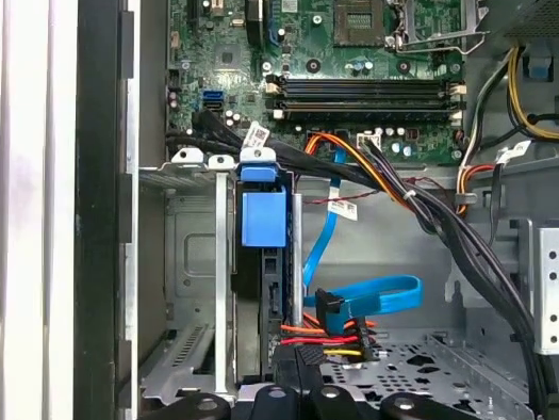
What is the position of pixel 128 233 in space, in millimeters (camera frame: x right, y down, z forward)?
(-70, 11, 193)

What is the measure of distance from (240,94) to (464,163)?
19.0 cm

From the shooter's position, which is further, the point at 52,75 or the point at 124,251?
the point at 52,75

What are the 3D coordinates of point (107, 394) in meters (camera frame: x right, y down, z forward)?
(-0.077, 0.082, 0.187)

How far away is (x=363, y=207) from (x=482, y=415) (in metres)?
0.18

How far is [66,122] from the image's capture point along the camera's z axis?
0.36 m

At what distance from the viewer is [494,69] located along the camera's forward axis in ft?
1.18

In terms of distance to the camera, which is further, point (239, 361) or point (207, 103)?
point (207, 103)

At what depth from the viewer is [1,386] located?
14.02 inches

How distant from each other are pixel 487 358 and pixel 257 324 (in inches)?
8.09

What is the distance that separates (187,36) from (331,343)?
0.881 feet

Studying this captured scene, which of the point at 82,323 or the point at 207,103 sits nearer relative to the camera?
the point at 82,323

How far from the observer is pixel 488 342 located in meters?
0.32

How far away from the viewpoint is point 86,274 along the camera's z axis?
186 millimetres

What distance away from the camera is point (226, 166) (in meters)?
0.20

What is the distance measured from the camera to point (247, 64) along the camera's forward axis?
1.139 ft

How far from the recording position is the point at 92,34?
0.613ft

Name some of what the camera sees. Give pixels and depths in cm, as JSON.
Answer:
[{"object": "disk", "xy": [262, 262], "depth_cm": 20.9}]
